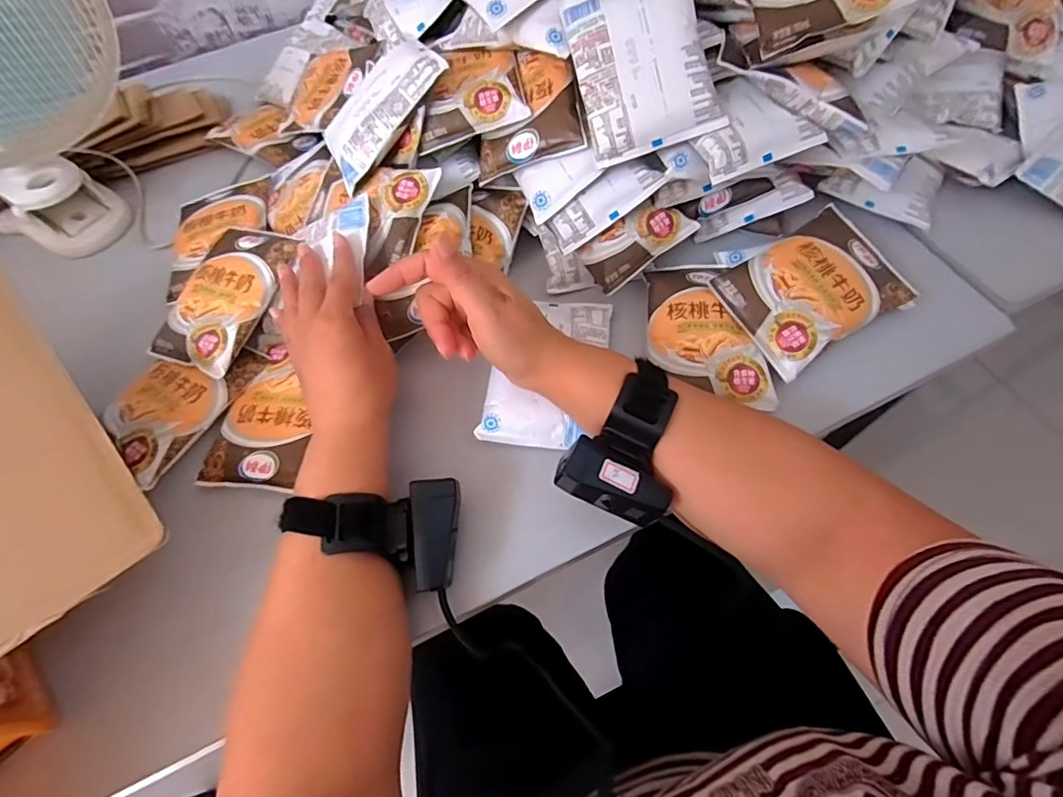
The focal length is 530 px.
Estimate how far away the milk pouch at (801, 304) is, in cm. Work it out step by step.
Edge pixels: (749, 333), (878, 250)
Actual span ≈ 12.2 cm
Apparent span = √((878 − 749)² + (333 − 250)²) = 153 px
Depth = focal length × actual span ÷ apparent span = 530 × 12.2 ÷ 153 = 42.3 cm
